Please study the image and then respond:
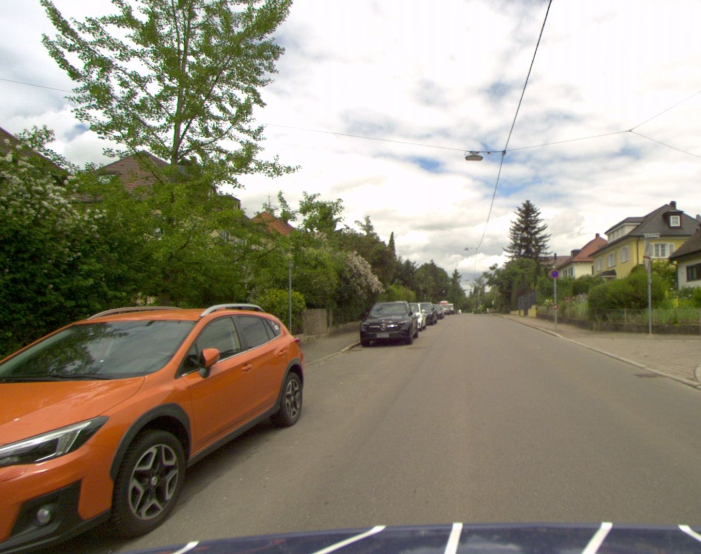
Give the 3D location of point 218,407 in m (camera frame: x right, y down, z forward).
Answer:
(-1.13, 1.21, 4.42)

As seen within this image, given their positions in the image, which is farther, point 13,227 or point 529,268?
point 529,268

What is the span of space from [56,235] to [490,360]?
32.2 ft

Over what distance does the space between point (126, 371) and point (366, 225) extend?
181ft

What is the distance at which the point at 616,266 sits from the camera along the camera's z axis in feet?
133

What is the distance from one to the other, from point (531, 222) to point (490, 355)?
6632 centimetres

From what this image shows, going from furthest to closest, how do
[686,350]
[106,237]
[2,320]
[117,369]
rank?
[686,350], [106,237], [2,320], [117,369]

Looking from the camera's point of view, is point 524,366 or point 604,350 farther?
point 604,350

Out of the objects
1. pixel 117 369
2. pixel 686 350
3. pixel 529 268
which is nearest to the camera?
pixel 117 369

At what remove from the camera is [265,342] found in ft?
19.1

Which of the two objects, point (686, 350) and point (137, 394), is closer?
point (137, 394)

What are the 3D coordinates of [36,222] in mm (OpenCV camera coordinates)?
(-3900, -673, 7005)

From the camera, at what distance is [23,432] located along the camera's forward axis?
332 cm

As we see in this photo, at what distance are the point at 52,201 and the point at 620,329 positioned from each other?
18007 millimetres

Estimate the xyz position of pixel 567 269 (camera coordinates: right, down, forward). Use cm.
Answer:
(3374, -134, 6271)

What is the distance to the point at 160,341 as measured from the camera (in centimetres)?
457

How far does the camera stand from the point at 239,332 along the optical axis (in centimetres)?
546

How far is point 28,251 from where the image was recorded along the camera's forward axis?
6.77 metres

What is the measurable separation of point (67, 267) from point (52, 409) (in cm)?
443

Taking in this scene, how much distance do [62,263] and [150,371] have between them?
3.09 meters

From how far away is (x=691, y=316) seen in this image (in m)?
14.9

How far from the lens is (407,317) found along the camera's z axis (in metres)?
17.1

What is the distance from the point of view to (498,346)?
15.7m
